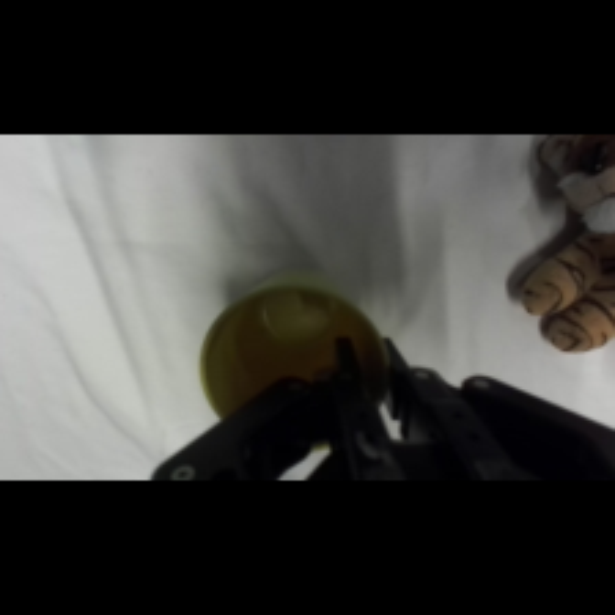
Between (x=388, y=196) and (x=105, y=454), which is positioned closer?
(x=388, y=196)

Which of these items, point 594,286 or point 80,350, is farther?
point 80,350

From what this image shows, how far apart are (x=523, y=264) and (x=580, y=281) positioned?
3.2 centimetres

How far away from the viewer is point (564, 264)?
7.26 inches

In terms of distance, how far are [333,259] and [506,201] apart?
0.350ft

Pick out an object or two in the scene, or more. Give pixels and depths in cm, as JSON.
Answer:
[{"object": "yellow cup", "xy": [267, 344], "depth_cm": 19.6}, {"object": "tiger toy", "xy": [569, 281], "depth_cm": 18.2}]

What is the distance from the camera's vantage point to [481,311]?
0.216m

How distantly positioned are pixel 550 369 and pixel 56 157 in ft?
1.103

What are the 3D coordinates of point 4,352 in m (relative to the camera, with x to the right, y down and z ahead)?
(-0.203, 0.027, 0.221)

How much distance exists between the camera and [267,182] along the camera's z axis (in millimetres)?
191

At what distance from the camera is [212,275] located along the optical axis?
20.7cm

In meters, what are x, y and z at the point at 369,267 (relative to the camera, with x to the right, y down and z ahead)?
(0.038, -0.027, 0.206)

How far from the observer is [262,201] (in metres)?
0.193

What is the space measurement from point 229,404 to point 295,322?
0.210 ft

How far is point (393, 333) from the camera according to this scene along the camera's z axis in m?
0.220

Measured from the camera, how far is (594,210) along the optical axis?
15.8cm

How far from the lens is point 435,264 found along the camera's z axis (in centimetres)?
20.6

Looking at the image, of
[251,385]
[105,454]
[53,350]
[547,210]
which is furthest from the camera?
[105,454]
